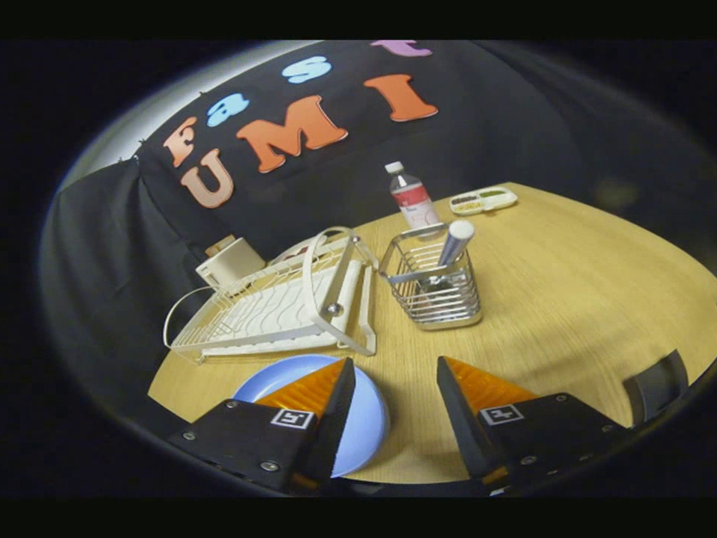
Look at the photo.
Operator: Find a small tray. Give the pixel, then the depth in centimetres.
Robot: (483, 199), 46 cm
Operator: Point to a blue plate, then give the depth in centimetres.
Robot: (367, 422), 18 cm
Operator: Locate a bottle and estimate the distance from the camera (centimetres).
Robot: (413, 198), 40 cm
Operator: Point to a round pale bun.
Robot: I can't answer that: there isn't a round pale bun in the photo.
